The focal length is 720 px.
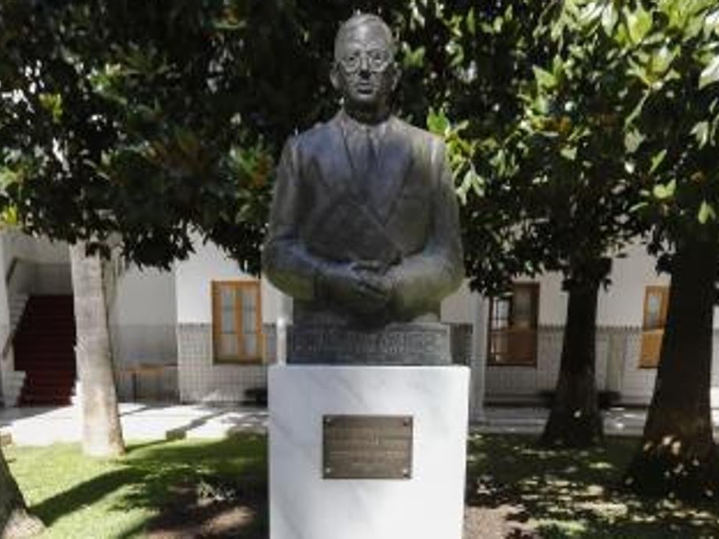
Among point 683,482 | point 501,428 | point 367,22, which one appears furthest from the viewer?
point 501,428

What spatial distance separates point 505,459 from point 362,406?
25.5 feet

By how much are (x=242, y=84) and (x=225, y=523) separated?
4.31 m

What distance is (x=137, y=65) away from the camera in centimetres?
505

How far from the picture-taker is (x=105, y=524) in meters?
7.18

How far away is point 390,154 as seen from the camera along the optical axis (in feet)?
12.1

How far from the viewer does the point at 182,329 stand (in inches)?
615

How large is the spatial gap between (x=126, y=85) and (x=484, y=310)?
412 inches

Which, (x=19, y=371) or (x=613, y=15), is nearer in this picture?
(x=613, y=15)

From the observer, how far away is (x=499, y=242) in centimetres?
680

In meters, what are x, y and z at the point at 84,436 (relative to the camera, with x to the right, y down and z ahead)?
(-4.09, 2.49, 10.73)

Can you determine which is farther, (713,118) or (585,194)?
(585,194)

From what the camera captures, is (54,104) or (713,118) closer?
(713,118)

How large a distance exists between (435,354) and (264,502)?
4987mm

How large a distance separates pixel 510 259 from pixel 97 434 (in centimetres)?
653

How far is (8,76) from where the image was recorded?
511 cm

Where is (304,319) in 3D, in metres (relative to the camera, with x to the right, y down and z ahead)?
(-0.28, 0.26, 3.72)

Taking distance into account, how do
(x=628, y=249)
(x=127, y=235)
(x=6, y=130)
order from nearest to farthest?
(x=6, y=130)
(x=127, y=235)
(x=628, y=249)

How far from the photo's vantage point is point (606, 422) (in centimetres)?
1411

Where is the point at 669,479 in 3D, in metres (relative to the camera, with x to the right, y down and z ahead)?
(3.66, 2.49, 8.50)

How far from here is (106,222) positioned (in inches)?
239

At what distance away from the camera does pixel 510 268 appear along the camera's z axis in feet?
28.8

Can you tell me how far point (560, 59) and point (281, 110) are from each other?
2.05m
